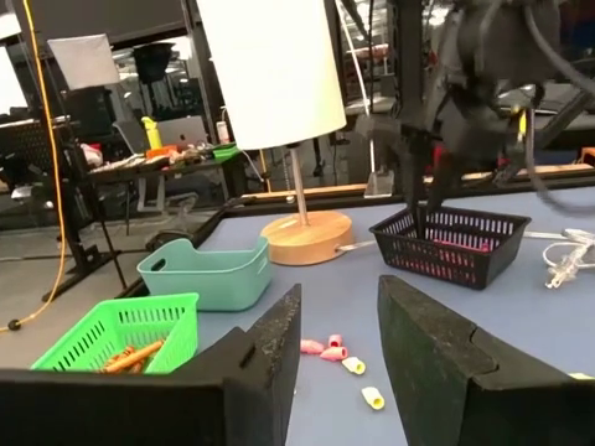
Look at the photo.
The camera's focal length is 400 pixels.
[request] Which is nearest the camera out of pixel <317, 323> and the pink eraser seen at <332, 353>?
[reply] The pink eraser seen at <332, 353> is closest.
